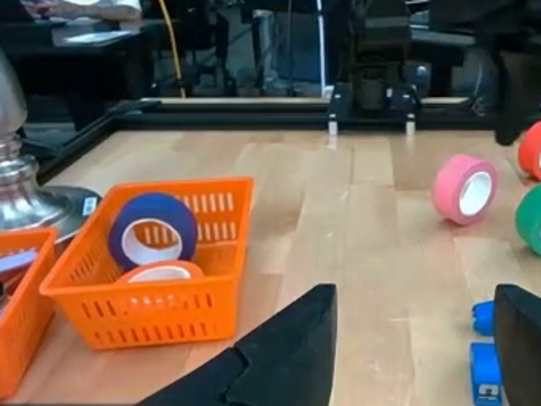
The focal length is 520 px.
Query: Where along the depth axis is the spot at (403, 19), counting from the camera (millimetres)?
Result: 630
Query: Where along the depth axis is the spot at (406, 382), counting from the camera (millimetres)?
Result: 301
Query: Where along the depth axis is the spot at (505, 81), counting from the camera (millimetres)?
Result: 369
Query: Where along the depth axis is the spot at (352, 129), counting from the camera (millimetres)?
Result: 731
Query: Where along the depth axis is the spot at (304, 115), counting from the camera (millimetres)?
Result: 754
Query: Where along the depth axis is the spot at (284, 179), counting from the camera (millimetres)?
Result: 591
